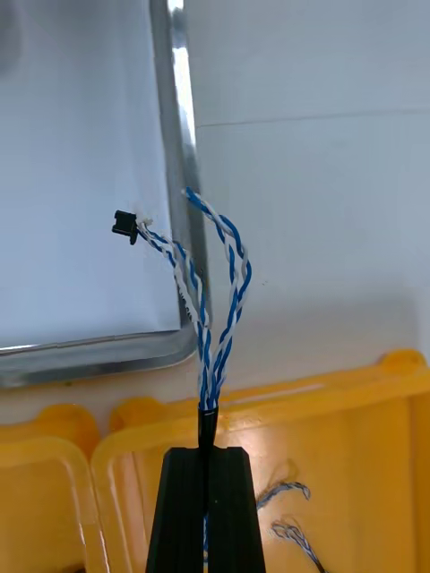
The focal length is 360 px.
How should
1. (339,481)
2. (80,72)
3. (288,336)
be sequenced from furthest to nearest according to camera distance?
(339,481) → (288,336) → (80,72)

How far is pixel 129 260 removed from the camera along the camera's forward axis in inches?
11.13

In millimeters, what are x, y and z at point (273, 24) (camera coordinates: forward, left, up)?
(278, -53, 208)

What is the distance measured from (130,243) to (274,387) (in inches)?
6.98

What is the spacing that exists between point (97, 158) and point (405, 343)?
31.9 cm

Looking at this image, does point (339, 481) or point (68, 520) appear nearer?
point (68, 520)

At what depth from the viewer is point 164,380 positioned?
0.993 ft

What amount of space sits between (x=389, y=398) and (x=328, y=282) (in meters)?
0.11

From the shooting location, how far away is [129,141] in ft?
0.89

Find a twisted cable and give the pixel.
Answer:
(236, 297)

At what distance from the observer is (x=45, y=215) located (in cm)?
26.9

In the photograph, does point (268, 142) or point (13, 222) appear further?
point (268, 142)

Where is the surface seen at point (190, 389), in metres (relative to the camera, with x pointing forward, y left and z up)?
(0.308, 0.015, -0.090)

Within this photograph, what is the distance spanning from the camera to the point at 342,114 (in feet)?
0.97

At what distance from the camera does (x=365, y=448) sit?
340 mm

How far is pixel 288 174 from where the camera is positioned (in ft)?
0.97

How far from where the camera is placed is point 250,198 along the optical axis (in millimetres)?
293

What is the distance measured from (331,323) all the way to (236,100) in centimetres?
20.7
